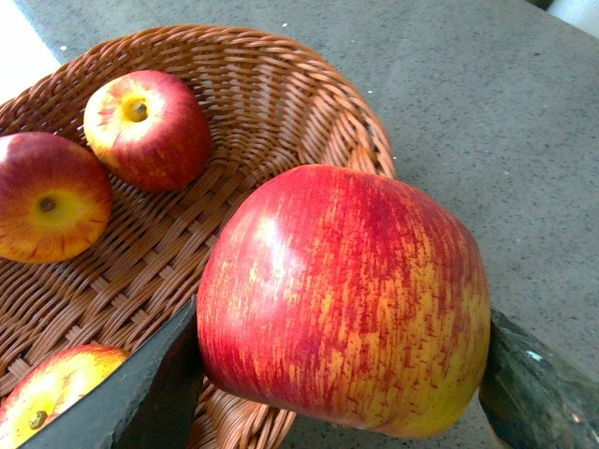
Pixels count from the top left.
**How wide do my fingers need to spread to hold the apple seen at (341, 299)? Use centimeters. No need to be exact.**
6 cm

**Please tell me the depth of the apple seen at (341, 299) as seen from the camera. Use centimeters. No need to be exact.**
7 cm

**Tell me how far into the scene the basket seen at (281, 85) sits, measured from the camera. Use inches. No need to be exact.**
10 in

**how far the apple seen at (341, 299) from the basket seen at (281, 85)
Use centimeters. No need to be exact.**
21 cm

